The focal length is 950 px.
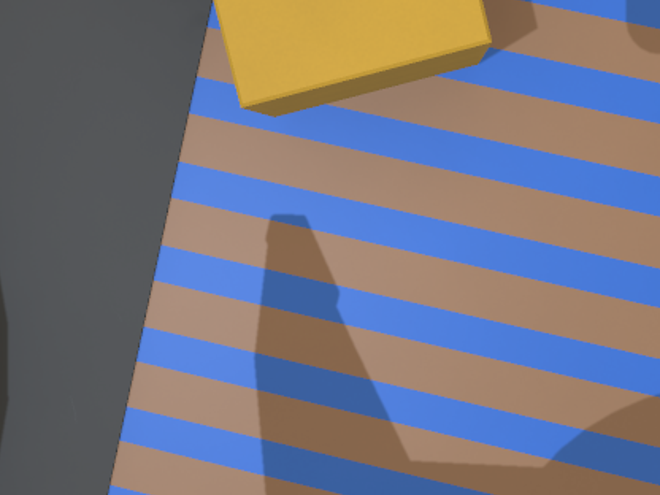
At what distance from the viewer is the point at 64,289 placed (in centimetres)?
23.6

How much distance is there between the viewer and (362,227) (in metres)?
0.23

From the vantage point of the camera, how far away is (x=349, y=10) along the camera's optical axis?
0.590ft

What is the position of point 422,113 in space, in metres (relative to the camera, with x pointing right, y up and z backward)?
(0.022, 0.032, -0.225)

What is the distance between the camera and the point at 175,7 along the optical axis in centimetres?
22.7

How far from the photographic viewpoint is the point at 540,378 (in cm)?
22.8

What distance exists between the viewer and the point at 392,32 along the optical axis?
0.589 ft

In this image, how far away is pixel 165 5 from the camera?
0.745ft

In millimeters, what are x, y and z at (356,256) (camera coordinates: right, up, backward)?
(6, -2, -229)

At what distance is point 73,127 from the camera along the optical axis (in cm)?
23.2

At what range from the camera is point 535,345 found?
227mm
